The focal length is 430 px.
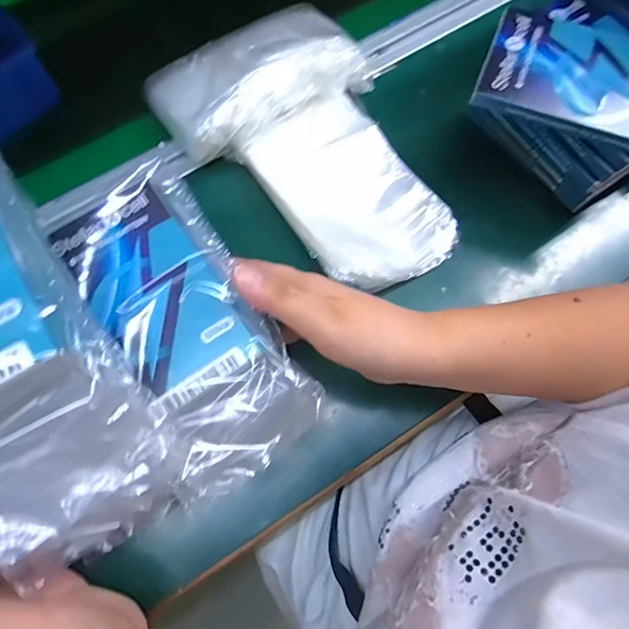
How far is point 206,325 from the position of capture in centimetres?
23.7

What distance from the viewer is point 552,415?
304 mm

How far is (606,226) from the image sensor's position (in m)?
0.37

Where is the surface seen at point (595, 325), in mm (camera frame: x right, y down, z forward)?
(168, 6, 257)

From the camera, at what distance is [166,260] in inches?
9.83

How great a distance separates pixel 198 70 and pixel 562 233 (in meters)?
0.35

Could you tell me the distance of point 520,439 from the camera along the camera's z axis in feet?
1.00

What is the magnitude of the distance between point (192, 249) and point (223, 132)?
146mm

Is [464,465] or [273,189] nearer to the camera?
[464,465]

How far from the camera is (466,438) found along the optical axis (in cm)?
32.9

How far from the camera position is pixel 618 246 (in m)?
0.37

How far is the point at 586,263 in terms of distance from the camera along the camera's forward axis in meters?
0.36

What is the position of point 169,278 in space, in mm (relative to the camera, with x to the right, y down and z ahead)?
(-84, -21, 245)

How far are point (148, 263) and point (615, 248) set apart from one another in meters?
0.37

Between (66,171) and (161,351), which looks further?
(66,171)

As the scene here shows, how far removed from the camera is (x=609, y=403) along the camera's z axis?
0.25 metres

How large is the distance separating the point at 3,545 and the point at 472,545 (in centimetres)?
21.5

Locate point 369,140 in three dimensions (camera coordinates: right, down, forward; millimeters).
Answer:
(48, -154, 379)

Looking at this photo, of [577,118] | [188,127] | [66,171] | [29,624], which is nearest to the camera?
[29,624]

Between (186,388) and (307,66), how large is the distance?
0.29 m

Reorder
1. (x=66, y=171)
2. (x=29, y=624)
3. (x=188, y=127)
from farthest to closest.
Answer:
(x=66, y=171) > (x=188, y=127) > (x=29, y=624)

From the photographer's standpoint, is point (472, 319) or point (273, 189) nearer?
point (472, 319)

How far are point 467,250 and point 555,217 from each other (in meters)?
0.09
